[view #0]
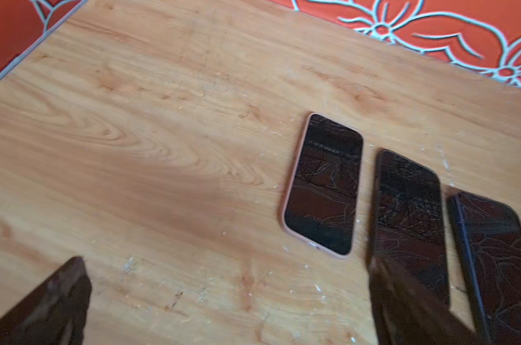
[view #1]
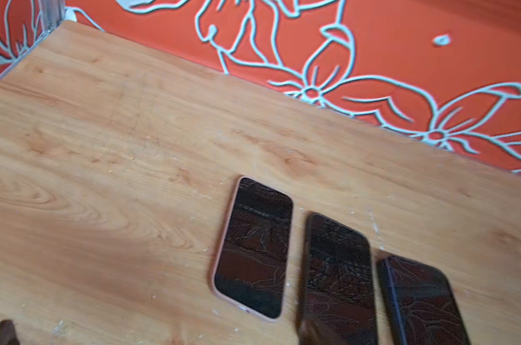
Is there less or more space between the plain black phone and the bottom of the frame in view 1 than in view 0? less
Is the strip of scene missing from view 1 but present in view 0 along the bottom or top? bottom
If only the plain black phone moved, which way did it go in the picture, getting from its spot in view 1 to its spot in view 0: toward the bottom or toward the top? toward the top
